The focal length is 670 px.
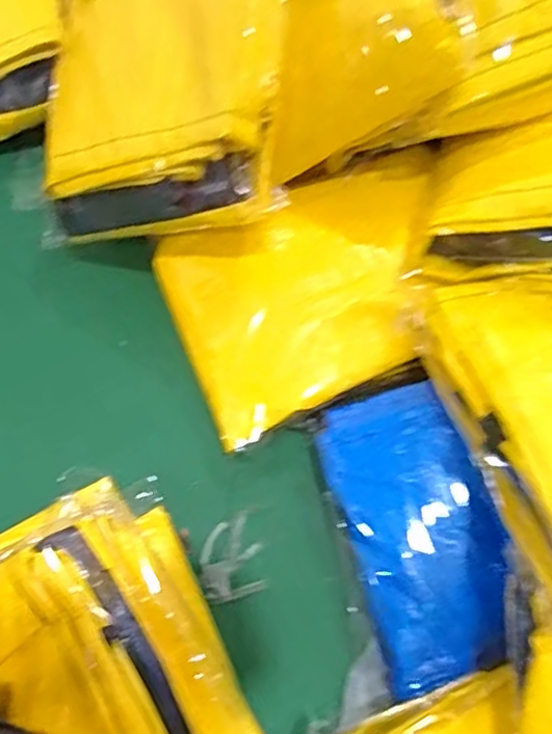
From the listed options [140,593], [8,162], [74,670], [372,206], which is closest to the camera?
[74,670]

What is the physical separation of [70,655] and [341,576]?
0.291 metres

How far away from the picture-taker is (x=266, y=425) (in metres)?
0.634

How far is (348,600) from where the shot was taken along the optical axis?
628 mm

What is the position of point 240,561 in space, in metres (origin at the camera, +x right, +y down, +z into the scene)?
(-0.036, 0.195, 0.643)

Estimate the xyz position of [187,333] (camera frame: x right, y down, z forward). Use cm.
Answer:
(-8.9, -2.9, 66.3)

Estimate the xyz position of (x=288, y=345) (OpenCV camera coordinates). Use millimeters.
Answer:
(10, -17, 647)

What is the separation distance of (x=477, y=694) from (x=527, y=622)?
9.5cm

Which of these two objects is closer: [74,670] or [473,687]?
[74,670]

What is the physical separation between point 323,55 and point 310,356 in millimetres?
258

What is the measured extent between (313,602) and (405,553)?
0.353 feet

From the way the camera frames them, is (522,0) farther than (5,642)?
Yes

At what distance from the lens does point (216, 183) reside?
582 mm

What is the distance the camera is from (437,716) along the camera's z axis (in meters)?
0.518

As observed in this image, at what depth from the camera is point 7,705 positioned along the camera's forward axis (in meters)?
0.447

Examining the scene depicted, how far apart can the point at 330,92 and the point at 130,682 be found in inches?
20.27

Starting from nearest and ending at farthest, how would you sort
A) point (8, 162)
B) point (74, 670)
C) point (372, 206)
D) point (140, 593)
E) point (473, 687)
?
point (74, 670), point (140, 593), point (473, 687), point (372, 206), point (8, 162)

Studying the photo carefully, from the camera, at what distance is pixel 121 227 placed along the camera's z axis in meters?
0.646

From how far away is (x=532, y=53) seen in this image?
58.5 centimetres

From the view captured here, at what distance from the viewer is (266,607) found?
63.2cm

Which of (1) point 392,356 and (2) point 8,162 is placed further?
(2) point 8,162

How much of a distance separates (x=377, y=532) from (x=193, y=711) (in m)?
0.227

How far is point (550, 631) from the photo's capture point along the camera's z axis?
45.4 cm
